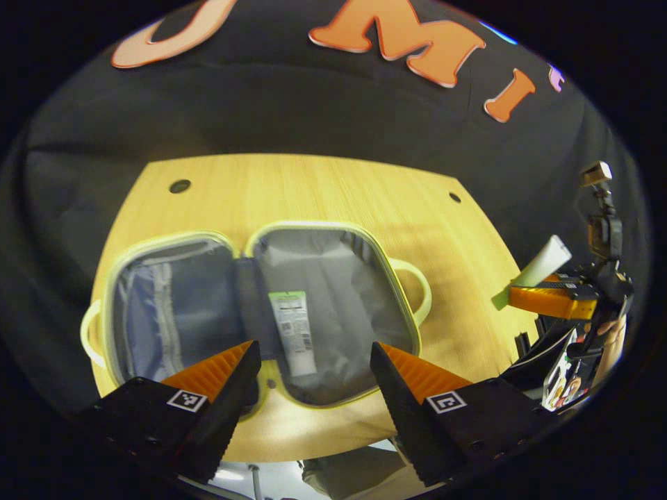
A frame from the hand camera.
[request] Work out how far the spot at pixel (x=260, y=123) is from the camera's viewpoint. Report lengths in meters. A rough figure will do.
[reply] Roughly 0.44 meters
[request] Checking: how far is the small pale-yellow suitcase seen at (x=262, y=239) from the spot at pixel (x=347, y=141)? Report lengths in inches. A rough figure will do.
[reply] Roughly 16 inches
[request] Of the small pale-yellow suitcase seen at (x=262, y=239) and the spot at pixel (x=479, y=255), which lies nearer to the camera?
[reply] The small pale-yellow suitcase seen at (x=262, y=239)
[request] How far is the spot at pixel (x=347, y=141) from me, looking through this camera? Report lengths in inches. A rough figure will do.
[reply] Roughly 22 inches
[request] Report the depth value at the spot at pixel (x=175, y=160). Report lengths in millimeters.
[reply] Roughly 473 millimeters
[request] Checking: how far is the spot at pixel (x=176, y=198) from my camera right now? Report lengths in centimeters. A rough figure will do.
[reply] Roughly 41 centimeters
